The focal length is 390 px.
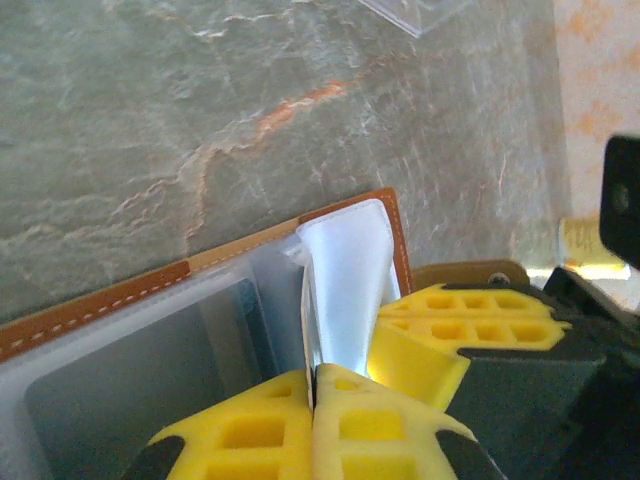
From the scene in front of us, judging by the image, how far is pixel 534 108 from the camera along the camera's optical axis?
413mm

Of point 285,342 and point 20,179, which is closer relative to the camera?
point 20,179

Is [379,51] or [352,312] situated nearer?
[352,312]

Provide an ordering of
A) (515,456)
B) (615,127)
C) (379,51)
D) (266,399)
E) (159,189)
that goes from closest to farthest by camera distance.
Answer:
(266,399) < (159,189) < (515,456) < (379,51) < (615,127)

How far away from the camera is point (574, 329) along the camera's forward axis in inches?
4.84

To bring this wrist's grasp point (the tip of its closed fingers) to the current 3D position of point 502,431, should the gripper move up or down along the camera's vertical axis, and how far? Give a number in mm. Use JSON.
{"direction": "down", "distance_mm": 23}

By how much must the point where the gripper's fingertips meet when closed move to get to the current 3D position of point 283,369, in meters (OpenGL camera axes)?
(-0.011, -0.005, -0.029)

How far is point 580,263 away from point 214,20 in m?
0.49

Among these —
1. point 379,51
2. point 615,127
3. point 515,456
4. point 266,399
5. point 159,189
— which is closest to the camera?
point 266,399

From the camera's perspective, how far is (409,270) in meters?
0.18

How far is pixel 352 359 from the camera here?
0.13m

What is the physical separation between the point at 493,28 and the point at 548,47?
242 mm

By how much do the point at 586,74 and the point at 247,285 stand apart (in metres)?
0.66

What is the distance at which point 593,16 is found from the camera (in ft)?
1.80

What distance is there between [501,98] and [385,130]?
0.651 ft

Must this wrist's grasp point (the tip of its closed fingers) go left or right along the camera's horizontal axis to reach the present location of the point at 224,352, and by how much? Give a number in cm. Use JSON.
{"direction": "left", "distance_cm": 2.6}

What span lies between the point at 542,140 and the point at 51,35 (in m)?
0.47

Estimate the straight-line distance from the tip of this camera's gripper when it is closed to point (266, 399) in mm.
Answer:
22

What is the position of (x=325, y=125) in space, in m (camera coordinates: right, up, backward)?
(0.004, 0.043, -0.147)

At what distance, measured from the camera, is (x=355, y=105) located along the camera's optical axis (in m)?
0.16

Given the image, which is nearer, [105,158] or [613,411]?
[105,158]

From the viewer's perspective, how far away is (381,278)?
14.3 cm

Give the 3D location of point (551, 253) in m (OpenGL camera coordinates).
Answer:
(0.263, -0.014, -0.435)

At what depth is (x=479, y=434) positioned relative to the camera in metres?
0.12

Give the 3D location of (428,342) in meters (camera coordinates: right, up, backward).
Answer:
(0.035, -0.031, -0.121)

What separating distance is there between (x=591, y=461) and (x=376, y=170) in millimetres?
126

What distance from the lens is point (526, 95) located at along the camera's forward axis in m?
0.39
